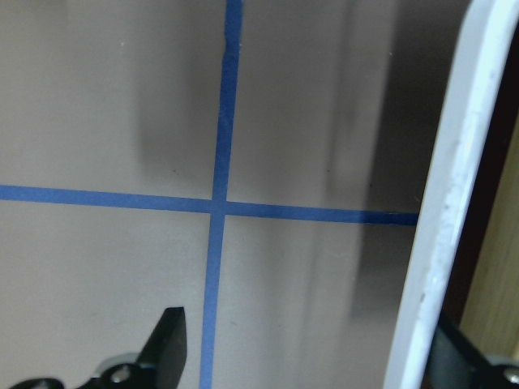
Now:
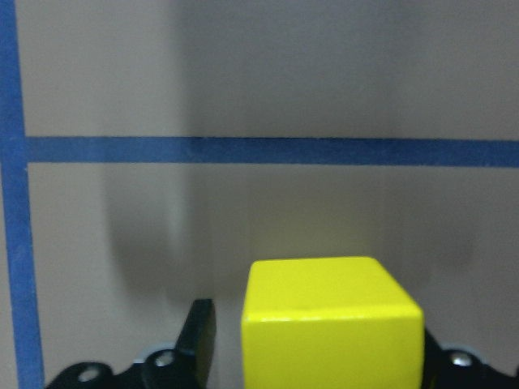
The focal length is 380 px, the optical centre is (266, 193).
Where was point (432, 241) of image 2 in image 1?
out of view
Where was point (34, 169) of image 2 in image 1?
out of view
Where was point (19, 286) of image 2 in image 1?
out of view
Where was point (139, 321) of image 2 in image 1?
out of view
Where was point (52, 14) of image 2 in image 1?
out of view
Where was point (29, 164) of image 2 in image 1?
out of view
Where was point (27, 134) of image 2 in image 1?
out of view
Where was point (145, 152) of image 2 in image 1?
out of view
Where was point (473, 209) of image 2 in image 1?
out of view
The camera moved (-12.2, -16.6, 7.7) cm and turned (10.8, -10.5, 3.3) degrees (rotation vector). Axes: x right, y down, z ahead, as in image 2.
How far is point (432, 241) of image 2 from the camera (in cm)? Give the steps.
Same point in image 1: out of view, so can't triangulate
Depth ~ 15.0 cm
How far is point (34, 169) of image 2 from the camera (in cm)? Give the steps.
Same point in image 1: out of view, so can't triangulate
Depth ~ 14.6 cm
